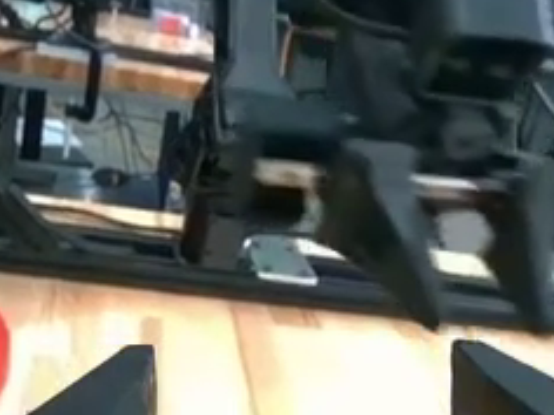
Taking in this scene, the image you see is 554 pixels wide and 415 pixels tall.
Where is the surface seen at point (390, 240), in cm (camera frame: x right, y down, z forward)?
(4.4, 1.3, 29.9)

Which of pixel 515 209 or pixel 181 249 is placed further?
pixel 181 249

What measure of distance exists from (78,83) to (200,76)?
0.784 ft

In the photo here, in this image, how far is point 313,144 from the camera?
314 millimetres

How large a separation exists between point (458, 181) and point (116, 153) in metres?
2.731

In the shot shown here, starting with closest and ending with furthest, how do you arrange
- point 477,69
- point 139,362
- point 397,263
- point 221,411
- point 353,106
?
point 139,362 → point 397,263 → point 477,69 → point 353,106 → point 221,411

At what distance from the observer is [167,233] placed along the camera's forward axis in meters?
0.690

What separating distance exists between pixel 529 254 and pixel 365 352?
0.281m

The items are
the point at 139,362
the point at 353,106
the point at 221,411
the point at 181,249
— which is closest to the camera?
the point at 139,362

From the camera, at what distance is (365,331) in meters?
0.612

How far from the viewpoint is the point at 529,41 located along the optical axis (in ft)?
1.013

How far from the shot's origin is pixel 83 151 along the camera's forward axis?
297.6 centimetres

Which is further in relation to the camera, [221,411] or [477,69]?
[221,411]

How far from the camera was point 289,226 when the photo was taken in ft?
1.157

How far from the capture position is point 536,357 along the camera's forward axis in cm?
62.7

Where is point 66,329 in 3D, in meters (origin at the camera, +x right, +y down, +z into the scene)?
(-0.144, 0.083, 0.514)

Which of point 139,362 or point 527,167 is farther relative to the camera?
point 527,167

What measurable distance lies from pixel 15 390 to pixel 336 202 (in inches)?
9.34

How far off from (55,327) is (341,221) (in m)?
0.273

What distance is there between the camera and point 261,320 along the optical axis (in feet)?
1.938

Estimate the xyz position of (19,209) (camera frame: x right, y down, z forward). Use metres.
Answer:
(-0.194, 0.002, 0.570)

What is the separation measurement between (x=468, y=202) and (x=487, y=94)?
0.047 m

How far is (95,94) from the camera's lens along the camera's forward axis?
1.490m
